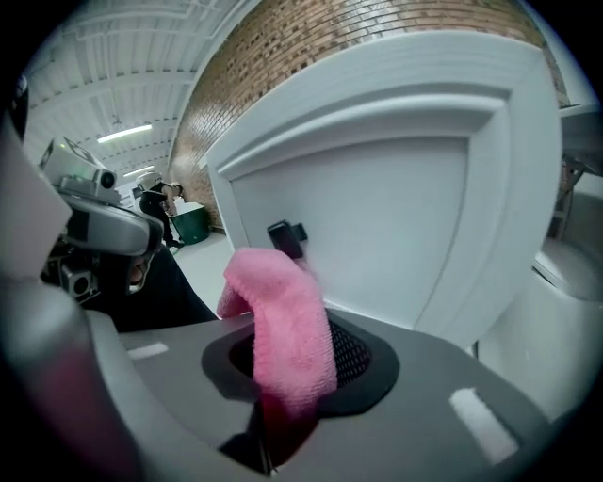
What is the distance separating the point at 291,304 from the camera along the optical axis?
0.075 m

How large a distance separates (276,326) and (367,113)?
317 millimetres

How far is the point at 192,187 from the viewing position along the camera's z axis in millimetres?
2391

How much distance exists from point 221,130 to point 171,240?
1.982 metres

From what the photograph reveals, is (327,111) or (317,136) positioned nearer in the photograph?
(327,111)

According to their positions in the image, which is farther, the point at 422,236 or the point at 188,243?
the point at 188,243

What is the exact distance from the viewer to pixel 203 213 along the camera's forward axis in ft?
6.884

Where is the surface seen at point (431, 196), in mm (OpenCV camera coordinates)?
(228, -76, 195)

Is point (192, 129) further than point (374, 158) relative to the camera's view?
Yes

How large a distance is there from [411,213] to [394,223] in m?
0.039

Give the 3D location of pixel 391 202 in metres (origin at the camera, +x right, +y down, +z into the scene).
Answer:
(0.171, -0.070, 0.245)

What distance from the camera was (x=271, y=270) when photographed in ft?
0.292

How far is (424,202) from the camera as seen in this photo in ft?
0.679

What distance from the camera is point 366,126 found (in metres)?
0.204

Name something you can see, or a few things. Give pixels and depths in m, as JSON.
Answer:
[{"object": "cloth", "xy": [286, 330], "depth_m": 0.068}]

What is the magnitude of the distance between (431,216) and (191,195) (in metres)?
3.712

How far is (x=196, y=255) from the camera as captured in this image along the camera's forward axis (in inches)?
62.11

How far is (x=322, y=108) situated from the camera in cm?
22.8
